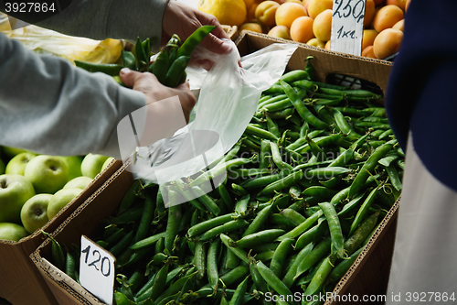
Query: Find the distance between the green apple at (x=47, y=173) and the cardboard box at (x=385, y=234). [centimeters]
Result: about 54.4 cm
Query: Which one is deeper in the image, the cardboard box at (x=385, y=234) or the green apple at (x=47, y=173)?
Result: the green apple
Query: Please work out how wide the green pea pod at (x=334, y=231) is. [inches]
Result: about 0.6 in
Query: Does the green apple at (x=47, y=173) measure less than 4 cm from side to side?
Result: no
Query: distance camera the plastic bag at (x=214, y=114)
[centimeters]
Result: about 71.5 cm
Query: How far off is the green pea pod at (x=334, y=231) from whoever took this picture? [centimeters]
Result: about 67.3 cm
